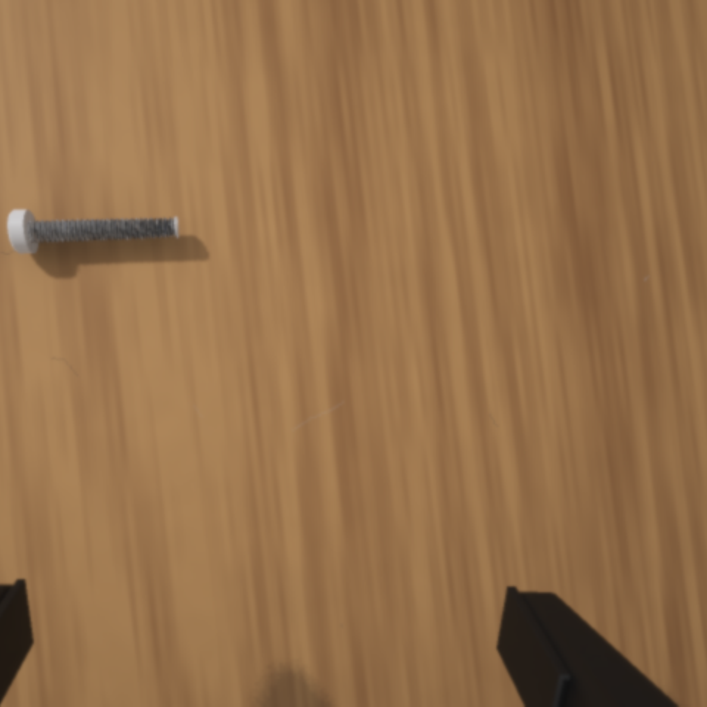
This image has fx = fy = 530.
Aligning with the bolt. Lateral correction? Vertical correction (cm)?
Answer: 4.3 left and 5.2 up
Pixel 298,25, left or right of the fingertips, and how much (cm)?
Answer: 0.7 right
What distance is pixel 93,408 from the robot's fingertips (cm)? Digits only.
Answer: 6.6
